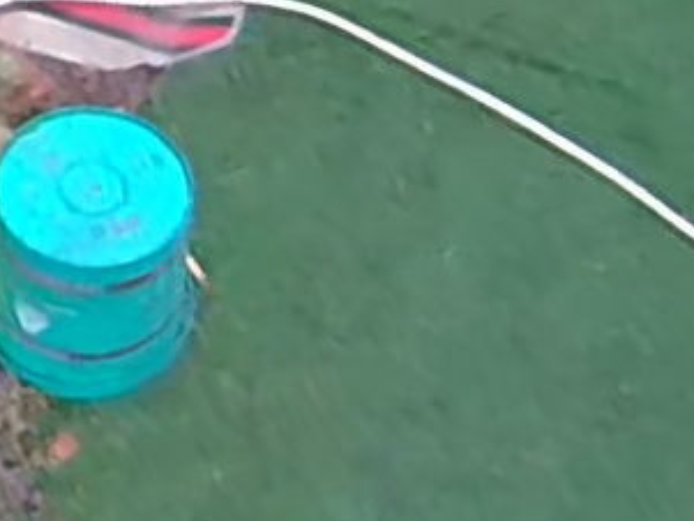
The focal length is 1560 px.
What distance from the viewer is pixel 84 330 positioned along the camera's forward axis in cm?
175.3

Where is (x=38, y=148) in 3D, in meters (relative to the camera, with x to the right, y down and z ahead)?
(-0.350, -0.127, 1.752)

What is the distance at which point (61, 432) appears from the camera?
5.990 ft

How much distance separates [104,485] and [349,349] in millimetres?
365

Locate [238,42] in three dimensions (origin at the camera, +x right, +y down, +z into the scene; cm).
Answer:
(-15.8, -31.6, 227.5)

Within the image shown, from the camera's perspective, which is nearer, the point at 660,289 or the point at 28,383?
the point at 28,383

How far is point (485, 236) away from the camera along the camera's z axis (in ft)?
6.955

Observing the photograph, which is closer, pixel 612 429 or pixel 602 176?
pixel 612 429

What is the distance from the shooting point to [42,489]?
177.0 cm

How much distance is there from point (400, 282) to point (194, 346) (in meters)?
0.296

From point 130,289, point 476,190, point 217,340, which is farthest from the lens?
point 476,190

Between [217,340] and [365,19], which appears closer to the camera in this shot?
[217,340]

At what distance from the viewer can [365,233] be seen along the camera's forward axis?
2.087m

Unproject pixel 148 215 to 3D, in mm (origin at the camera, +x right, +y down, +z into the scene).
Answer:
(-231, -53, 1809)

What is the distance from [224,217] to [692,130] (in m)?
0.690

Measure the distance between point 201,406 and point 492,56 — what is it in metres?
0.762

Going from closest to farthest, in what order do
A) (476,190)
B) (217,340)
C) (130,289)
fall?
(130,289), (217,340), (476,190)

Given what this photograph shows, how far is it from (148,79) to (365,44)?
0.331 meters

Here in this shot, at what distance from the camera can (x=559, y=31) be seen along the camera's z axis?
2.371 m

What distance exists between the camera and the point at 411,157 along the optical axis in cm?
220.0

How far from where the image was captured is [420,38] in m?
2.368

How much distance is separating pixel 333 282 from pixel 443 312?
0.486 ft

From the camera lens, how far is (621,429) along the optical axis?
197.2cm
